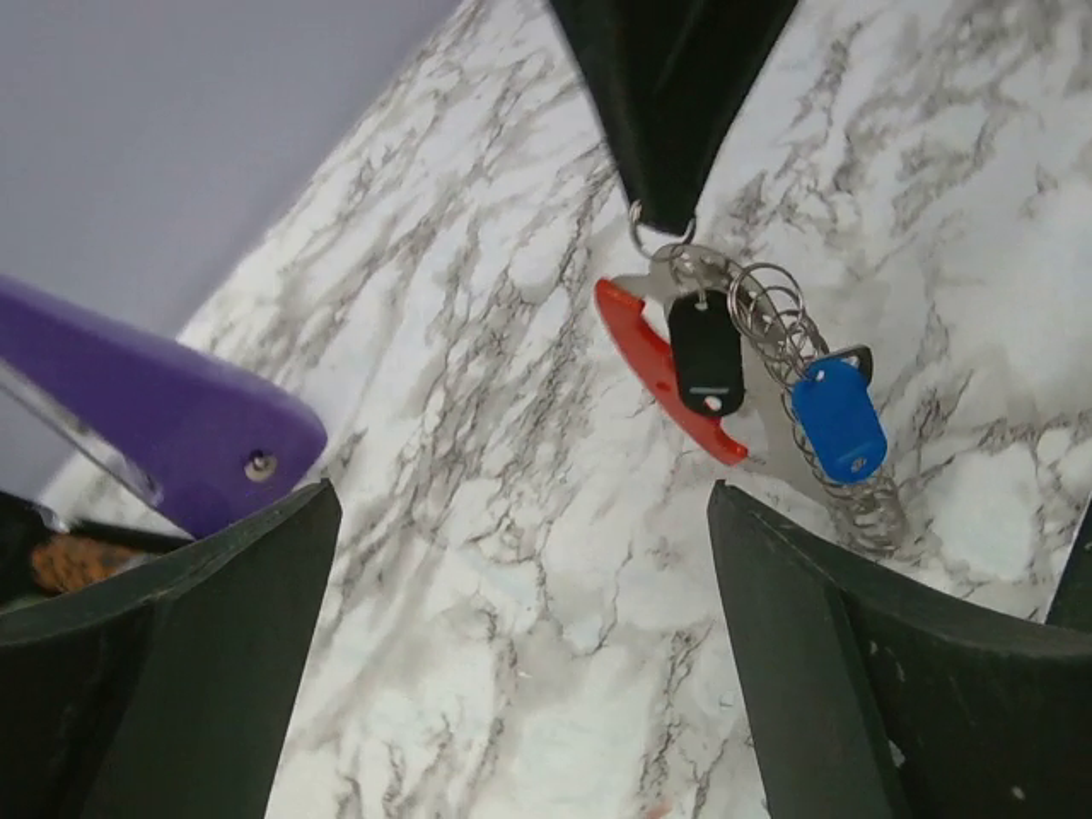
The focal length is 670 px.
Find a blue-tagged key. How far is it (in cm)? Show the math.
Pixel: (831, 405)
Endpoints: (803, 426), (875, 412)
Size in the image = sqrt((875 - 803)^2 + (426 - 412)^2) = 73 px
Real size ≈ 2.2 cm
Depth = focal length * real size / size in the image = 670 * 2.2 / 73 = 20.2 cm
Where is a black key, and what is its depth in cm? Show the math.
Pixel: (703, 333)
Endpoints: (674, 360), (738, 349)
Size in the image = sqrt((738 - 674)^2 + (360 - 349)^2) = 65 px
Real size ≈ 2.0 cm
Depth = focal length * real size / size in the image = 670 * 2.0 / 65 = 20.6 cm
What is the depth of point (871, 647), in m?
0.077
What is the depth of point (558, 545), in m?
0.341
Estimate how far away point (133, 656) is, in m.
0.078
